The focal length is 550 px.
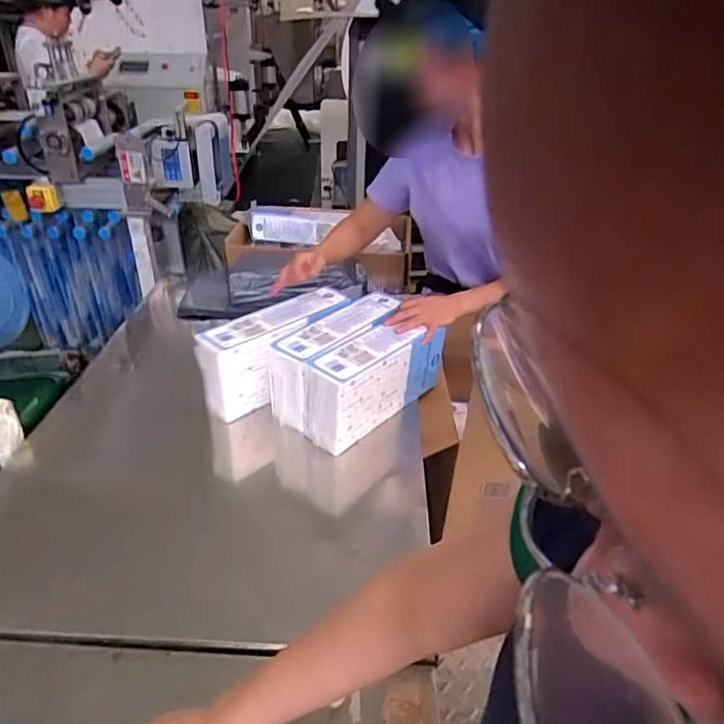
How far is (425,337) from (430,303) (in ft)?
0.23

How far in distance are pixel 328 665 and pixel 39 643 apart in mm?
427

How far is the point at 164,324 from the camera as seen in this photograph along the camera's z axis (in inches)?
71.02

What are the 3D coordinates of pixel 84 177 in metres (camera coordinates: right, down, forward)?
(-0.777, -0.517, 1.532)

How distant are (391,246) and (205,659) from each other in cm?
125.1

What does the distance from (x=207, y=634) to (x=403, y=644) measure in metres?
0.35

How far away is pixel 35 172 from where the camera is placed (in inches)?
57.60

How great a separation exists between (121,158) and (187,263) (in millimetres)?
568

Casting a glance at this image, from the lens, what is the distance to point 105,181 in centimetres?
156.9

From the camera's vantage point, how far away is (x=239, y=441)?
1089 millimetres

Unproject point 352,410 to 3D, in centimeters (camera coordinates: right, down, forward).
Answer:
(-1.6, 8.2, 93.0)

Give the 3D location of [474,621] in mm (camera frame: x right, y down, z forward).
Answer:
(85, 197, 415)

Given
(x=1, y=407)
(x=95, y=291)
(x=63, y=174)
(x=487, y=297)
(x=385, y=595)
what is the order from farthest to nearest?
1. (x=95, y=291)
2. (x=63, y=174)
3. (x=487, y=297)
4. (x=1, y=407)
5. (x=385, y=595)

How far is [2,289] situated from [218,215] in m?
0.71

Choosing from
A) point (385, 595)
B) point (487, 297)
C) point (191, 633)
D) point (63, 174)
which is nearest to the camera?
point (385, 595)

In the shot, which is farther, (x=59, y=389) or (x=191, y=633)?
(x=59, y=389)

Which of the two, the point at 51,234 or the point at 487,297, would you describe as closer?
the point at 487,297

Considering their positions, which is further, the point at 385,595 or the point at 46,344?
the point at 46,344

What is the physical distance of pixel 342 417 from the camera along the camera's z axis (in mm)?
922

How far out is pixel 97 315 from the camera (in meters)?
1.87

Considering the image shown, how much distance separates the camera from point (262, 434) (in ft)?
3.65

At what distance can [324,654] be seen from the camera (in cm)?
47.3

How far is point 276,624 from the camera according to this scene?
70.3 centimetres
